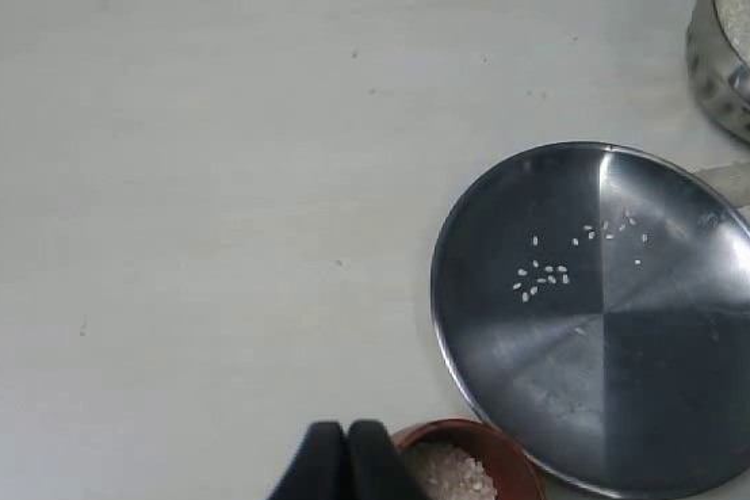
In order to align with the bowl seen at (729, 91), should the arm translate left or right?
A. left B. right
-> B. right
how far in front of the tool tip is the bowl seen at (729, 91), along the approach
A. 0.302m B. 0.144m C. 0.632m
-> A. 0.302m
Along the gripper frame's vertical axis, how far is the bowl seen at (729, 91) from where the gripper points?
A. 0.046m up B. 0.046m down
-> A. 0.046m up
